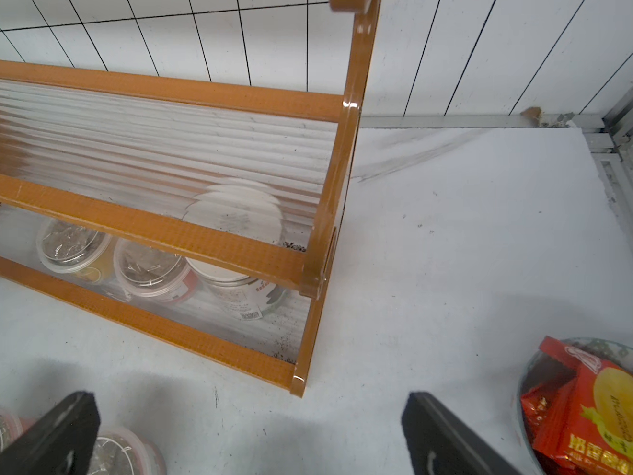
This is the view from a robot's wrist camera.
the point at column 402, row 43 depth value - 39.6cm
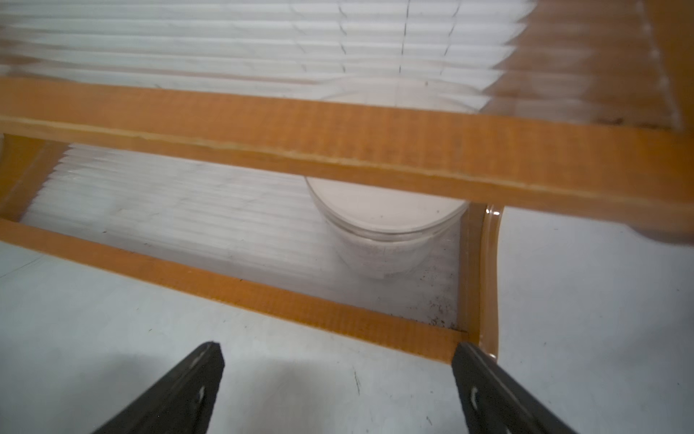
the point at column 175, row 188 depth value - 26.5cm
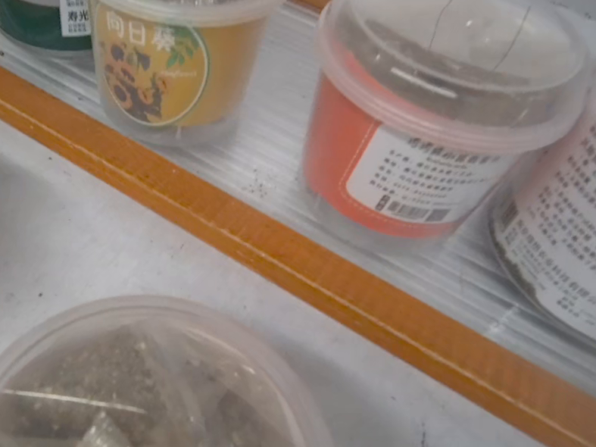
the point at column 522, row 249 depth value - 20.5cm
